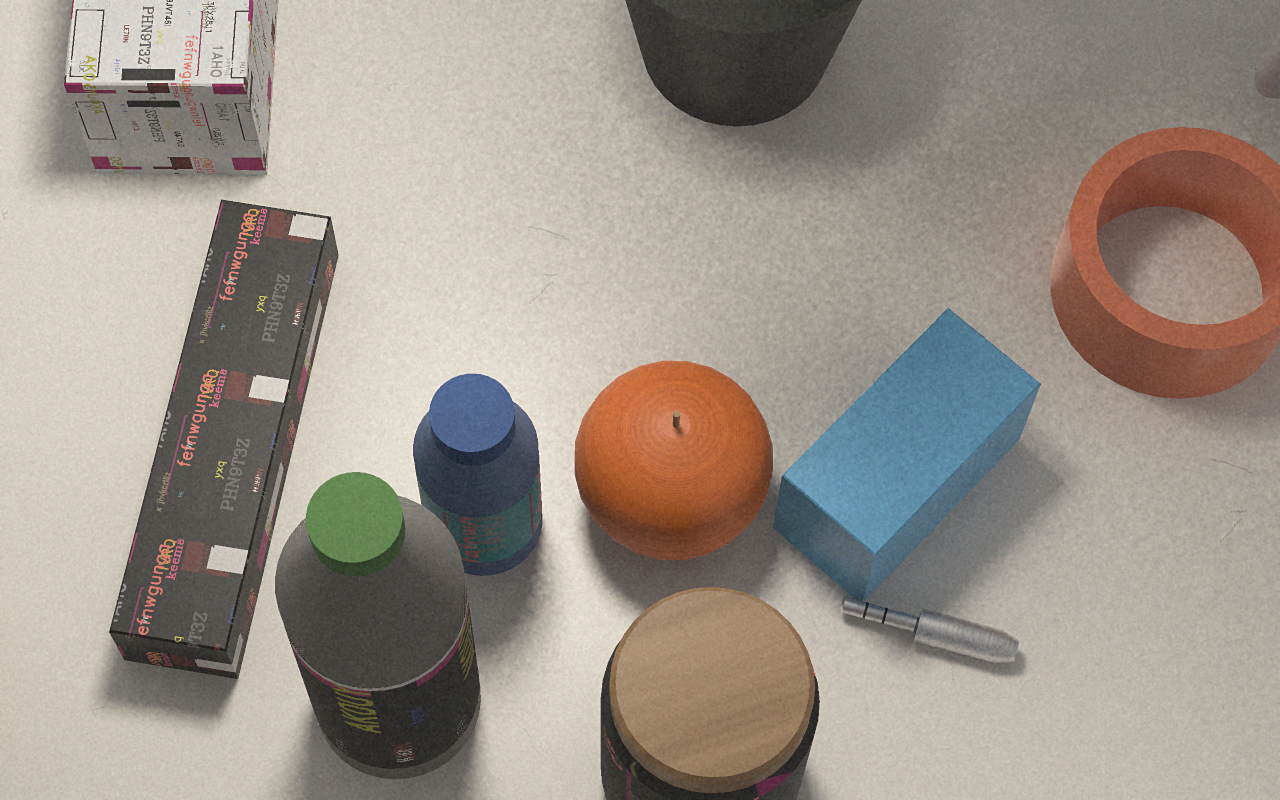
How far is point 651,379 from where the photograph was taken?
97.4 centimetres

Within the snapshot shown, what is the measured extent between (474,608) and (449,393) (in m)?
0.116

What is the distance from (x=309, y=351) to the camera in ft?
3.386

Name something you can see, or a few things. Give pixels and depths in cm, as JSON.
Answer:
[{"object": "plug", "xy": [942, 631], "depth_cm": 99.1}]

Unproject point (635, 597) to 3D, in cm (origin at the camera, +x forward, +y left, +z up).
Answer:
(100.8, 0.2, -7.6)

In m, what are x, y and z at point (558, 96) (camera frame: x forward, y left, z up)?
(1.095, 0.034, 0.127)

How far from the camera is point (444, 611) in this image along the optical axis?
0.856 meters

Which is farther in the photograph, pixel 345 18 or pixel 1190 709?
pixel 345 18

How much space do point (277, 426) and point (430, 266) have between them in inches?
4.21

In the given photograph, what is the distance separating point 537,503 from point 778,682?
0.477 feet

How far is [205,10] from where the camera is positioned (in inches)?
40.28

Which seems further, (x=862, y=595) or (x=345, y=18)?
(x=345, y=18)

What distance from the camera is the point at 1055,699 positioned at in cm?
99.4

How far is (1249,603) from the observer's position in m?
1.011

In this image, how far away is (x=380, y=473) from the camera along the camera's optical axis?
1.027 metres

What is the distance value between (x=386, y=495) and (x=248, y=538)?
177mm

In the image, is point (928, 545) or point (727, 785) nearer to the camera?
point (727, 785)

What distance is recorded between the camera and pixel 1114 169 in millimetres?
1030
